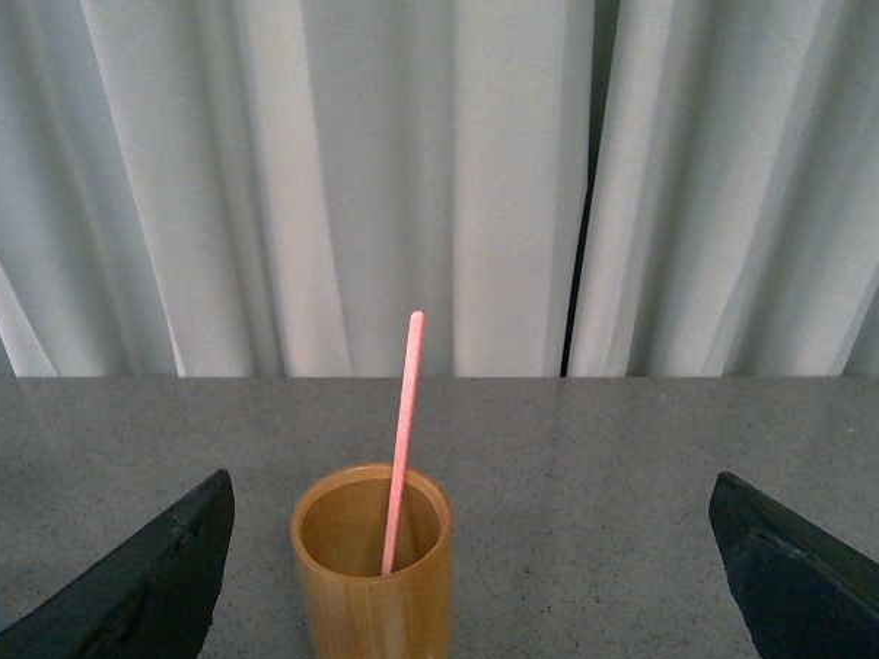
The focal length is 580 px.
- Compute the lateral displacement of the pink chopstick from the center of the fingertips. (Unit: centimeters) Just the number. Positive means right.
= -0.6
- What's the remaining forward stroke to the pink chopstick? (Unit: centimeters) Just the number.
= 20.1
